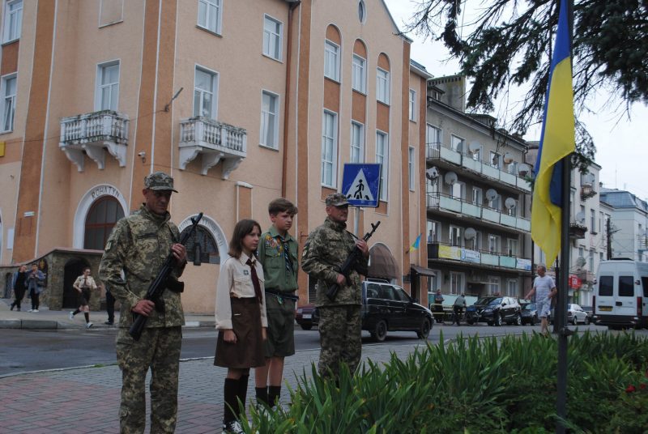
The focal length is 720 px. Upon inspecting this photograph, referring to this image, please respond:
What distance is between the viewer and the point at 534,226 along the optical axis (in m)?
5.19

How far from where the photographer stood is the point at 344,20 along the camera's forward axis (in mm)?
33469

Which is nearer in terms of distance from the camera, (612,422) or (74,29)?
(612,422)

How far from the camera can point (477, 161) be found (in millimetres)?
48156

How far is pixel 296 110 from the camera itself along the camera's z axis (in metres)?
30.0

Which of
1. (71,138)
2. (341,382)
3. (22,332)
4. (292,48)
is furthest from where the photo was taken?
(292,48)

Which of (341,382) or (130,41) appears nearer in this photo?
(341,382)

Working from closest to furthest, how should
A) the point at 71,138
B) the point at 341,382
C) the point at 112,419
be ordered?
the point at 341,382 → the point at 112,419 → the point at 71,138

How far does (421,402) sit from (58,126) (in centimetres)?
2462

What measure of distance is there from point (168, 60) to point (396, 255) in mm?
16735

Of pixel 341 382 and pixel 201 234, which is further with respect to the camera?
pixel 201 234

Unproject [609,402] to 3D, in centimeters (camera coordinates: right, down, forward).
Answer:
(206, 134, 523)

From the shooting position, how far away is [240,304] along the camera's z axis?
6.04 m

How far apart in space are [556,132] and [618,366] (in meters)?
2.39

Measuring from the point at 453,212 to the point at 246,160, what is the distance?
66.1 ft

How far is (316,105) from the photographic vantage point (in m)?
31.2

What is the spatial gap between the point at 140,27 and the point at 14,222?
8462 millimetres

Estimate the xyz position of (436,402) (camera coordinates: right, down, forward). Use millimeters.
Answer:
(739, 1210, 4738)

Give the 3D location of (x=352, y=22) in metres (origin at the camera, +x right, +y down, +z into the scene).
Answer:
(1.35, -9.15, 34.03)

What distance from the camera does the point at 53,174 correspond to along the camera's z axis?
26.2 metres

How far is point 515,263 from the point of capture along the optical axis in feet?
173

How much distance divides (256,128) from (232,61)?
2.76 m

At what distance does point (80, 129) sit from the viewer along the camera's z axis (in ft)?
82.1
